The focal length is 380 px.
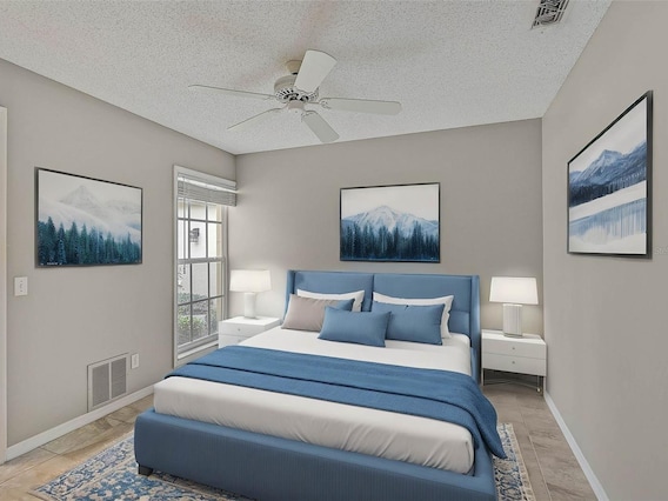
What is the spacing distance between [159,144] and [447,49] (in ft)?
8.79

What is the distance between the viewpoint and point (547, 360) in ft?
10.9

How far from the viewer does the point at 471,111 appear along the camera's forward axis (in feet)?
11.0

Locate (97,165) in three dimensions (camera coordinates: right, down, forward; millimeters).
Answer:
(-1899, -683, 2948)

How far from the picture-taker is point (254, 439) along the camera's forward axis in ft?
6.46

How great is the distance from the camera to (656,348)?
152 cm

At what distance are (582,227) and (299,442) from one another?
2050mm

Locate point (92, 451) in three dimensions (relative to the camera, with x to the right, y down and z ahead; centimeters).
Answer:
(-163, 135, 248)

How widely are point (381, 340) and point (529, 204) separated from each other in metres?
1.95

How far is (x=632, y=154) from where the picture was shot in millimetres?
1691

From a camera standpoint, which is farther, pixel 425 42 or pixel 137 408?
pixel 137 408

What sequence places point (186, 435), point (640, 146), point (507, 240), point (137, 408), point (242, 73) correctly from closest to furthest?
1. point (640, 146)
2. point (186, 435)
3. point (242, 73)
4. point (137, 408)
5. point (507, 240)

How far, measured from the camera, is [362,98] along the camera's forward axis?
2.95 metres

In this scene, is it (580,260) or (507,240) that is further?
(507,240)

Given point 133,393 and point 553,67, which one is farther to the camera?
point 133,393

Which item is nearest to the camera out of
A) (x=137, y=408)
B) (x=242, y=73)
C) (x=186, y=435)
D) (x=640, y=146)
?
(x=640, y=146)

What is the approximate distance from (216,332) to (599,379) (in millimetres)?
3828

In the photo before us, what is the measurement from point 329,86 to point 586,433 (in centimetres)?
279

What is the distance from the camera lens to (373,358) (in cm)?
278

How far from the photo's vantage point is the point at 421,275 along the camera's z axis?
3861 mm

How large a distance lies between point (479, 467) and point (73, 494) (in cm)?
214

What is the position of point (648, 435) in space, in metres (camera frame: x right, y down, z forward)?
(1.27, 0.75, 1.57)

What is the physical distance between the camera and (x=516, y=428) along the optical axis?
112 inches
